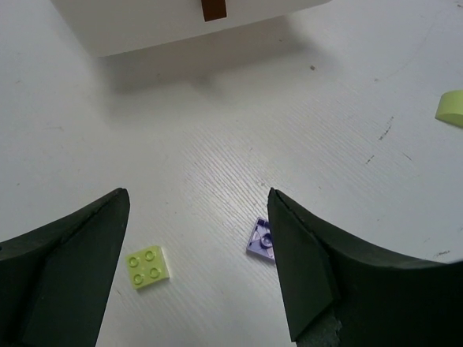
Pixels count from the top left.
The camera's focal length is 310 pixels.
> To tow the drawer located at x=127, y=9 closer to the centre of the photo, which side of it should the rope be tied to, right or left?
Right.
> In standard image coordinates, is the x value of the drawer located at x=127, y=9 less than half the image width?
Yes.
